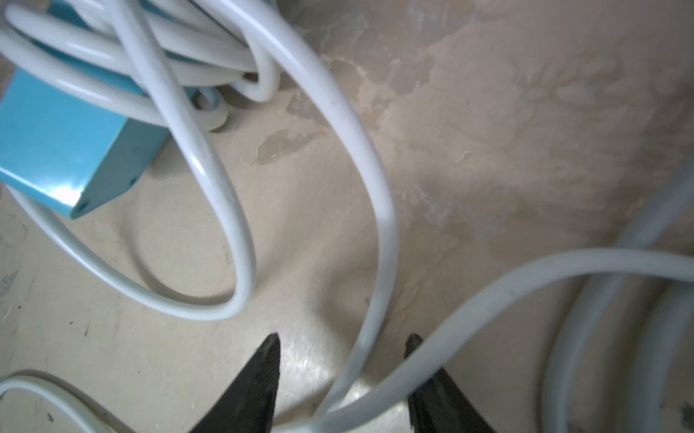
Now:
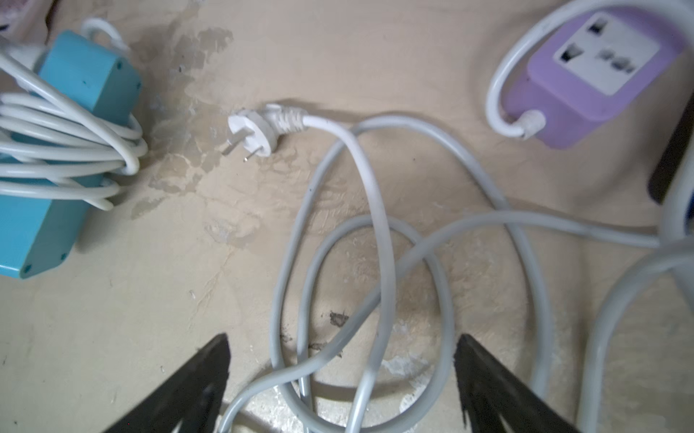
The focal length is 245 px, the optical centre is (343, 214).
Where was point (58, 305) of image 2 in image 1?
[151, 275]
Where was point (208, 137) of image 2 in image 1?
[404, 28]
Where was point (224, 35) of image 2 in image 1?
out of view
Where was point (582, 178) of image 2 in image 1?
out of view
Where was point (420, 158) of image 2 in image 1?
out of view
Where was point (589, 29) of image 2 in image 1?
out of view
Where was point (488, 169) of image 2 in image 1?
out of view
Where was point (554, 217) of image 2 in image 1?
out of view
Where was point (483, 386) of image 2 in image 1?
on the gripper
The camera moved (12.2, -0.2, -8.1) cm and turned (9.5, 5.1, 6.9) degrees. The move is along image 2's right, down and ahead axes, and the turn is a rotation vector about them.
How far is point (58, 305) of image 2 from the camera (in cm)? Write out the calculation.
Match in image 1: (151, 275)
Lens distortion: small
With the camera's turn undone = (151, 275) rotated by (-9.5, -5.1, -6.9) degrees = (110, 356)
Parallax in x = 110 − 58 = 52 px
Pixels from centre = 110 − 343 = -233 px
Depth = (focal length × move right − pixels from centre × move ahead) ÷ parallax = (245 × 12.2 − (-233) × (-8.1)) ÷ 52 = (2989 − 1887.3) ÷ 52 = 1101.7 ÷ 52 = 21.2 cm
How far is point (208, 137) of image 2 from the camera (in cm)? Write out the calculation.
Match in image 1: (404, 28)
Lens distortion: small, but non-square pixels can throw off triangulation
Estimated depth ≈ 20.4 cm
